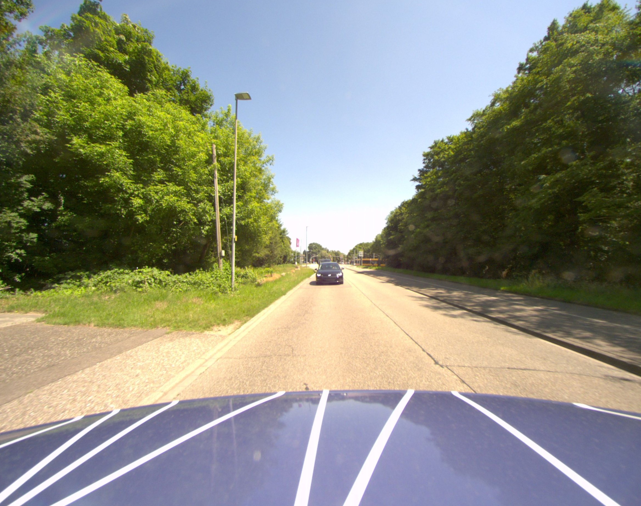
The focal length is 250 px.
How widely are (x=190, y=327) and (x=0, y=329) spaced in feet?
12.0

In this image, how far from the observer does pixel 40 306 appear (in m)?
6.68

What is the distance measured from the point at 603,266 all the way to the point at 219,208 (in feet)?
66.2

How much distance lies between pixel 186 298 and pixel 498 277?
81.8ft

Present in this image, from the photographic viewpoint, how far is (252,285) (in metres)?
12.3

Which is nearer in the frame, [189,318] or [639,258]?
[189,318]

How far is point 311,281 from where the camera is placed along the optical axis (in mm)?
19949

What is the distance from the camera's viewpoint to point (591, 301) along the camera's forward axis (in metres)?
8.71

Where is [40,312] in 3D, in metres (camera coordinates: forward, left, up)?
(6.28, 6.89, -1.47)

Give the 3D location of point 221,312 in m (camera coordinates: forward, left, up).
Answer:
(7.32, 2.88, -1.75)

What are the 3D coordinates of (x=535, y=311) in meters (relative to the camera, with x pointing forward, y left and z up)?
(8.61, -7.60, -2.07)

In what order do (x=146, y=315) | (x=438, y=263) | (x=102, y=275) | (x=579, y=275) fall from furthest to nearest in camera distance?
1. (x=438, y=263)
2. (x=579, y=275)
3. (x=102, y=275)
4. (x=146, y=315)

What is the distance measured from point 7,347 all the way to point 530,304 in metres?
15.1

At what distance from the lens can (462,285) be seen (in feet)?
54.8

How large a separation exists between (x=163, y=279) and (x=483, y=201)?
2221 centimetres

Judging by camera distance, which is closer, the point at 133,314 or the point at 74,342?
the point at 74,342

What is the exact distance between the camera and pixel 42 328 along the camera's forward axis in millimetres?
5303

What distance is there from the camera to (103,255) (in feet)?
42.6

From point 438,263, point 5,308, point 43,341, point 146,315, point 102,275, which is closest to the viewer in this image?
point 43,341

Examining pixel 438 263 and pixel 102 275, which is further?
pixel 438 263

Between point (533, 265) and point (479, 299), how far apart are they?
11.1 m

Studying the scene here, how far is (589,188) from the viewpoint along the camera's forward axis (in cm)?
1285

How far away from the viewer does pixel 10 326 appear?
5467 mm
